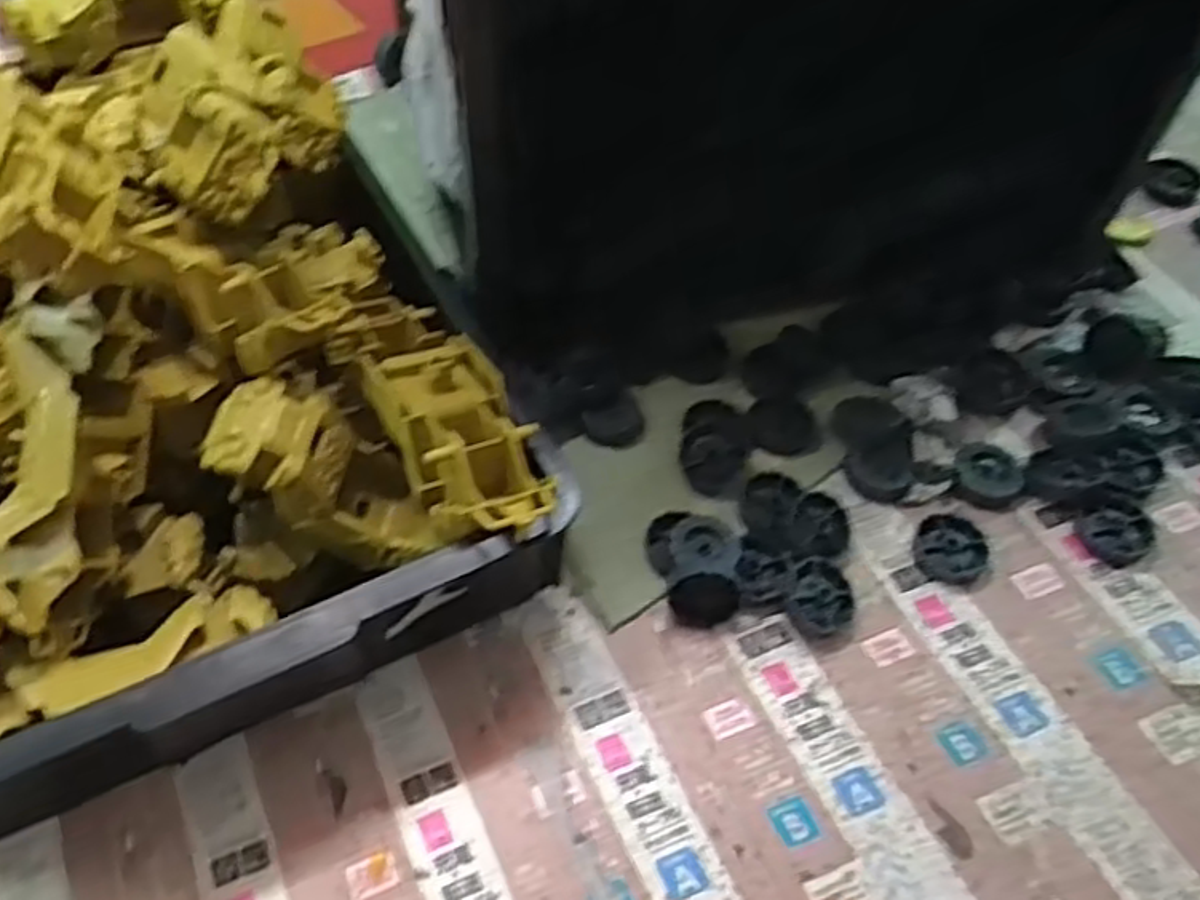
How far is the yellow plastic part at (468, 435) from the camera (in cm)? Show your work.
Edges: (415, 349), (507, 528)
Real size: about 9.5 cm
Size in the image = sqrt((507 - 415)^2 + (528 - 349)^2) = 201 px
Focal length: about 980 px
Depth = focal length * real size / size in the image = 980 * 9.5 / 201 = 46.3 cm
